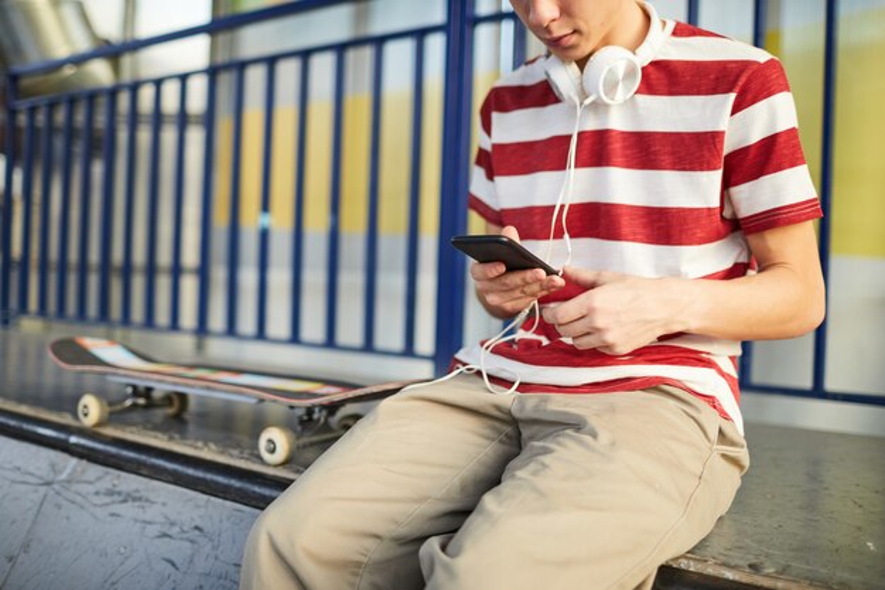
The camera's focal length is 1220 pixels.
Input: What's the camera's distance to the spot at pixel x=716, y=357? (in meters)
Output: 1.55
Input: What's the camera's distance to the skateboard truck at x=132, y=401? (in meters)
Output: 2.20
Input: What's the camera's distance to the striped polo shirt? (in meters)
Output: 1.58
Input: What's the camera's distance to the smartphone? (in meters)
Output: 1.45
Input: What's the camera's distance to the skateboard? (in meters)
Output: 2.00
Input: What's the camera's distance to the spot at pixel x=714, y=292? (in meters)
Output: 1.44
Input: In the actual world, the skateboard at x=214, y=385 is how far from the skateboard truck at x=132, y=401? (in meters)
Output: 0.28
Input: What's the z-distance of the spot at pixel x=786, y=140 from the camera? (in meters)
Output: 1.49
